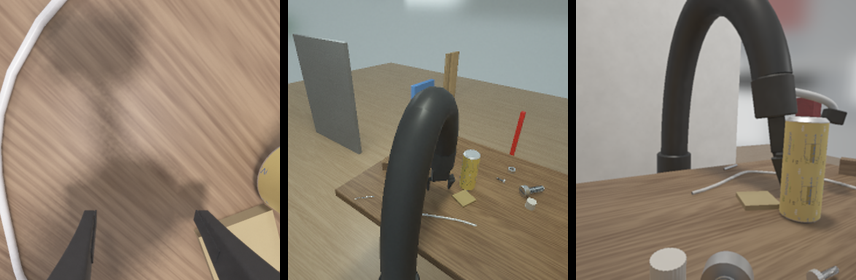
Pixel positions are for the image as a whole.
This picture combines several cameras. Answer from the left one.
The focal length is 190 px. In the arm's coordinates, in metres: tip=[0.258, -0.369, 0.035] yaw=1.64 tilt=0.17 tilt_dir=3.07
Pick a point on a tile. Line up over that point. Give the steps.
Tile: pixel (254, 235)
Where the gripper would land: (141, 200)
Offset right in the picture ≈ 0.080 m
Offset up in the picture ≈ -0.025 m
Picture right, in the arm's axes = (cos(yaw), sin(yaw)) = (cos(1.64), sin(1.64)) = (-0.069, 0.998)
Picture up, in the arm's axes = (-sin(yaw), cos(yaw)) = (-0.998, -0.069)
Move = offset right × picture right + offset up × picture up = 0.080 × (-0.069, 0.998) + (-0.025) × (-0.998, -0.069) = (0.019, 0.082) m
New position = tip + move = (0.258, -0.369) + (0.019, 0.082) = (0.277, -0.287) m
Distance to move = √(0.019² + 0.082²) = 0.084 m
Lined up before moving (within 0.02 m)? 0.084 ≥ 0.02, so no
